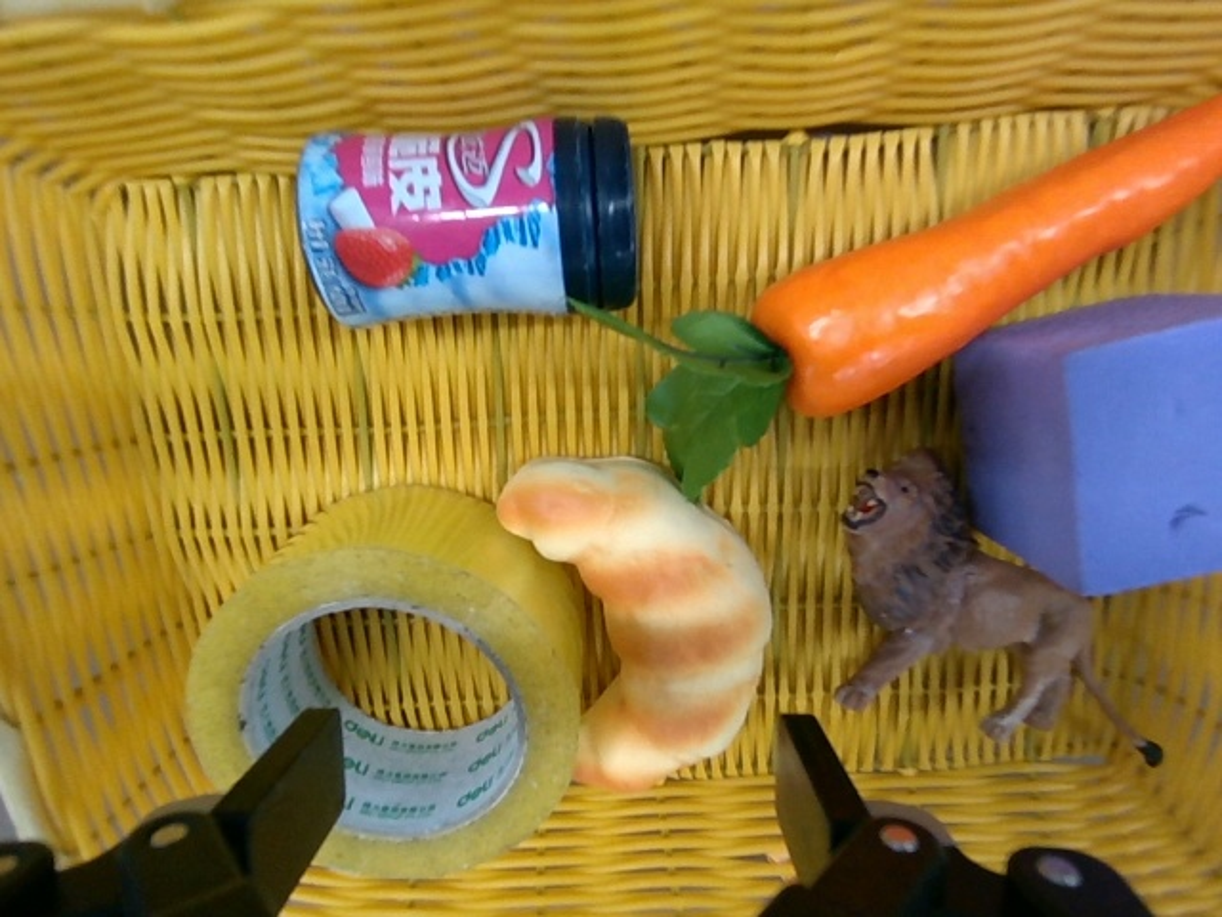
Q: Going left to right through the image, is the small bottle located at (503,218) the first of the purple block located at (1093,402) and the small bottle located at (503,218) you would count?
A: yes
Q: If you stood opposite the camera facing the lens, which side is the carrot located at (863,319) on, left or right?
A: left
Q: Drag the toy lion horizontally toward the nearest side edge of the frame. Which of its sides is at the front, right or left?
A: right
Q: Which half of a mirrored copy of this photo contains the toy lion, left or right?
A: left
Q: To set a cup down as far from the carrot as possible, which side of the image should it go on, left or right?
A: left
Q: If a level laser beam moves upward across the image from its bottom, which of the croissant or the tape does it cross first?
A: the tape
